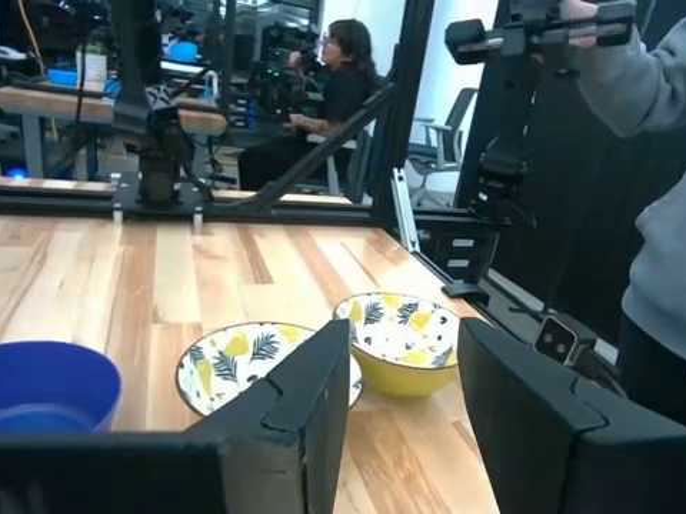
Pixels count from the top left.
**How much distance lies between the grey sleeve at (659, 74) and the blue bowl at (5, 407), point to point? Roughly is fine.**
approximately 68 cm

**How much distance lies between point (438, 411) and point (200, 256), point to point? Roughly is fine.**
approximately 37 cm

**How much distance lies between point (217, 114) and point (602, 217), point to point? Roughly is fine.**
approximately 193 cm

**How much distance lies between point (310, 162) and point (435, 167), point to point? Roughly is fine.**
approximately 288 cm

**What is the depth value of the grey sleeve at (659, 74)? Roughly is fine.**
approximately 50 cm

**How far does the camera sit from the blue bowl at (5, 407)? Roughly is fine.**
approximately 31 cm

